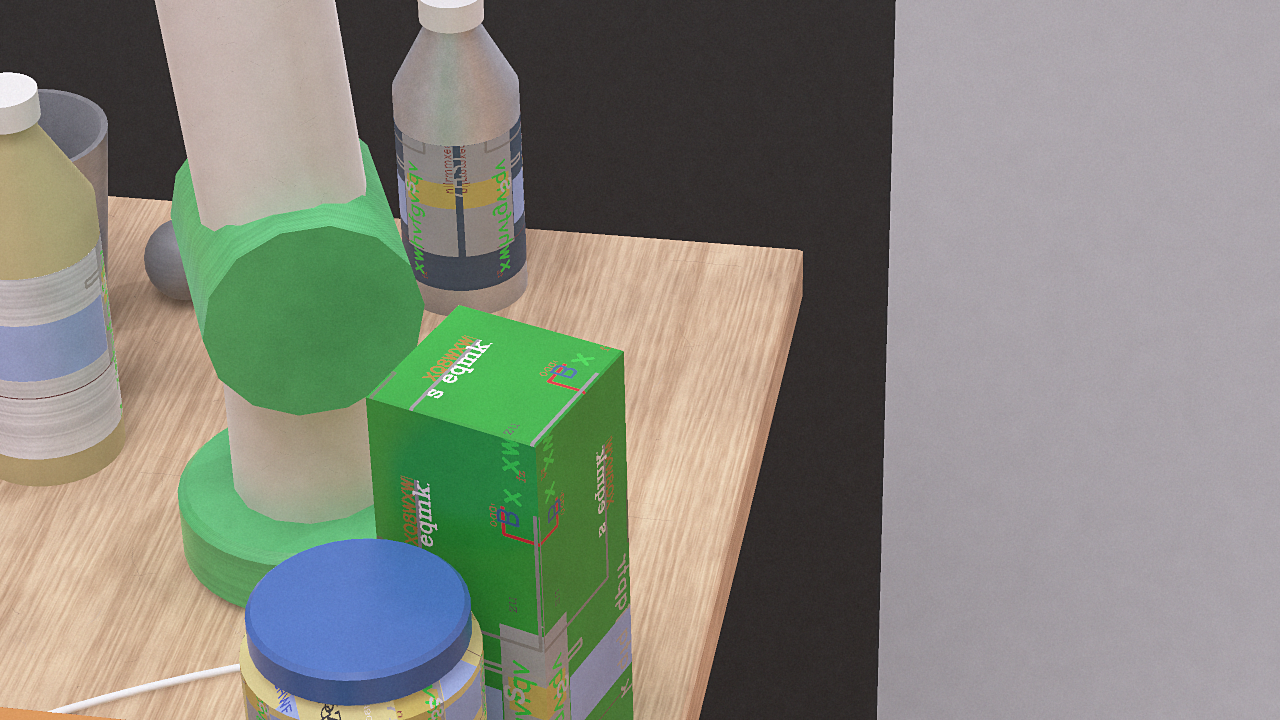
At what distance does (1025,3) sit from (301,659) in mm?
2609

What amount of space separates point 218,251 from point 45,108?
10.75 inches

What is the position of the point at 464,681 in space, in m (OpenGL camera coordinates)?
(-0.062, -0.113, -1.210)

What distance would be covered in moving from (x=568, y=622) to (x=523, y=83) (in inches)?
31.27

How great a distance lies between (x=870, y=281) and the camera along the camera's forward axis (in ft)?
6.743

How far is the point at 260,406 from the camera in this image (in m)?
1.393

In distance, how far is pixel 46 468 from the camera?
1.529 m

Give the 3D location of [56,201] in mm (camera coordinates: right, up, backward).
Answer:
(-249, 68, -1468)

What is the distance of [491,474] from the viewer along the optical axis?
122.2 cm

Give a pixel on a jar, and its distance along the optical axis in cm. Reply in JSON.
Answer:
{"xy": [362, 637], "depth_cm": 120.0}

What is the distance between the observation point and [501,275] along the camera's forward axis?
5.363ft

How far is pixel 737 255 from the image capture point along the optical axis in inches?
66.17

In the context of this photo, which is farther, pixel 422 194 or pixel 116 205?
pixel 116 205

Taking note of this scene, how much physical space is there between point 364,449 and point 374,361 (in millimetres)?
61

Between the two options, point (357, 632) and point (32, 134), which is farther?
point (32, 134)

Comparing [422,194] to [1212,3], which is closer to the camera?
[422,194]

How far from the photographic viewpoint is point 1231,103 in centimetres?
351.5

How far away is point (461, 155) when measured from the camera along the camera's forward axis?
159.0 cm
